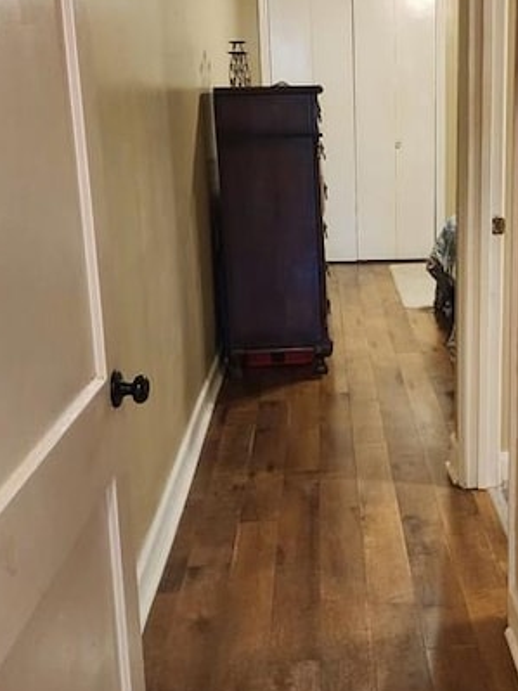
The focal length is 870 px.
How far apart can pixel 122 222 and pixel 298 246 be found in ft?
6.28

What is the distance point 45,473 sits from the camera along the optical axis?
4.13 feet

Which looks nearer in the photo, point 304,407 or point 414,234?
point 304,407

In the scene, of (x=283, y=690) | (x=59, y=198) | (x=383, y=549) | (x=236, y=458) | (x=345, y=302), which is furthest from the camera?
(x=345, y=302)

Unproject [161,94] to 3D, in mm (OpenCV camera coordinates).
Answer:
(-333, -878, 3040)

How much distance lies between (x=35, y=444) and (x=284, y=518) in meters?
1.79

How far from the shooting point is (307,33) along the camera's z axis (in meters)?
6.29

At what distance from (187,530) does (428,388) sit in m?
1.57

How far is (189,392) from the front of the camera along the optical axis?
3.42 m

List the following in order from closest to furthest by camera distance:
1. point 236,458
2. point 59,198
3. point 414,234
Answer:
point 59,198
point 236,458
point 414,234

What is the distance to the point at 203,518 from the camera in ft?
9.74

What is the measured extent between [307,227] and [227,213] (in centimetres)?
38

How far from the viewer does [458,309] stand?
9.34ft

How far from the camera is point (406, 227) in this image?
6.70 meters

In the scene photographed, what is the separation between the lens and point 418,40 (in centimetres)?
630

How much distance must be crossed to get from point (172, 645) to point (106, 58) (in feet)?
4.92

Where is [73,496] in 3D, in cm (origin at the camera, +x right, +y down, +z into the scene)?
(-27, 22, 137)

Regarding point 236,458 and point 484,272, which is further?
point 236,458

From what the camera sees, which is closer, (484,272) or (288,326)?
(484,272)

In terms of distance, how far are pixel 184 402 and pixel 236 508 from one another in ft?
1.55

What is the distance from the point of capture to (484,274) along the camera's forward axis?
2.71 meters

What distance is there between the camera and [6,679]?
116 centimetres

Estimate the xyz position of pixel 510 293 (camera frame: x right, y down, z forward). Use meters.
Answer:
(0.63, -0.13, 2.11)
